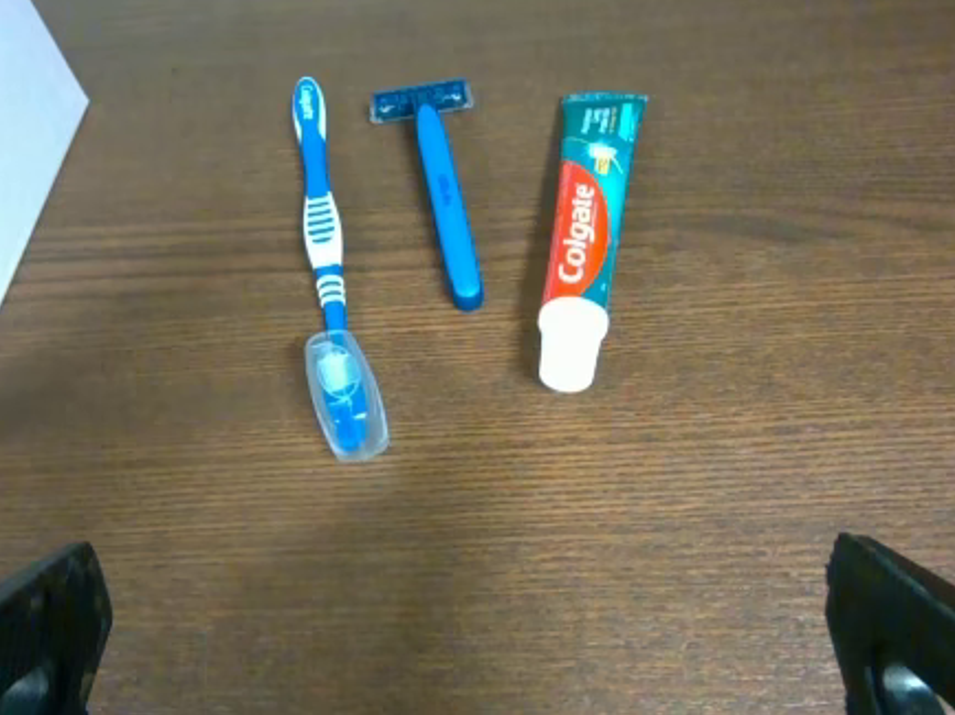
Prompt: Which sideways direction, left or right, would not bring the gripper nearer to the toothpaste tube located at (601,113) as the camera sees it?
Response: left

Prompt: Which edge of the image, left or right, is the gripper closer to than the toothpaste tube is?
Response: left

